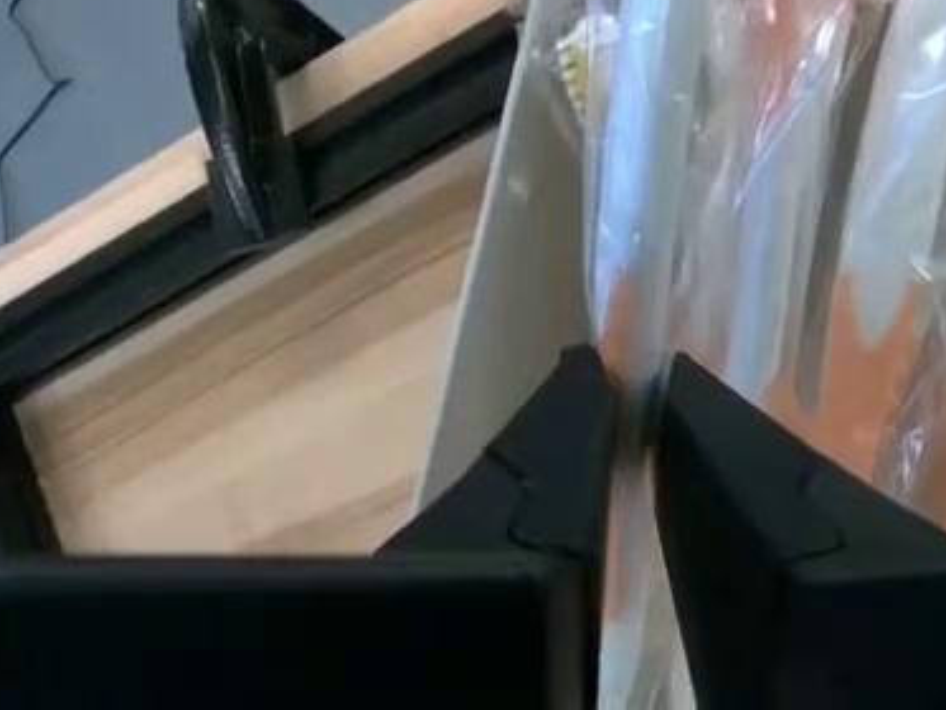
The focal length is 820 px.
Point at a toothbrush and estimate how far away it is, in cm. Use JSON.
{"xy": [911, 125], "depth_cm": 12.4}
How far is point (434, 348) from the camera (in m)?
0.221
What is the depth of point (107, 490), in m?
0.234
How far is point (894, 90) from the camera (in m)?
0.125
